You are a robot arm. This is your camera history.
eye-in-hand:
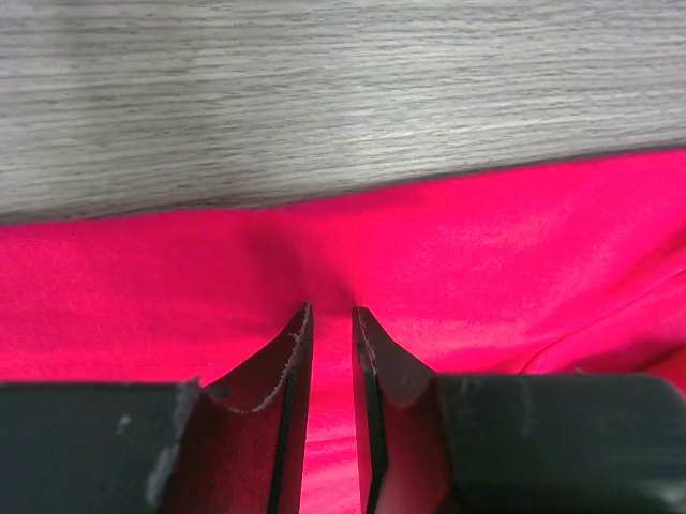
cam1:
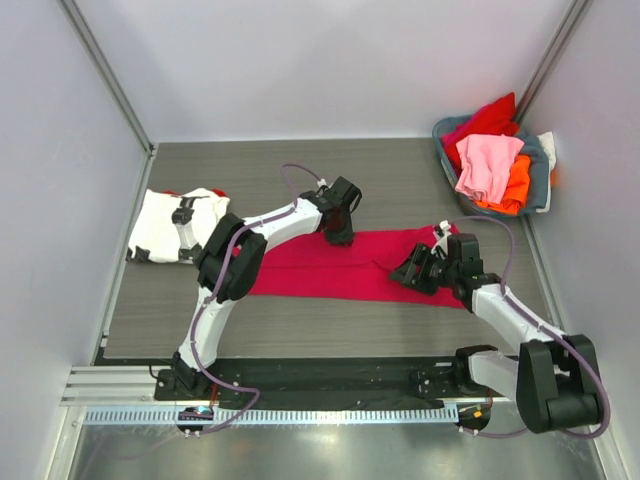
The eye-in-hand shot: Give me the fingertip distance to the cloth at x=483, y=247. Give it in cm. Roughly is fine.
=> Approx. 6 cm
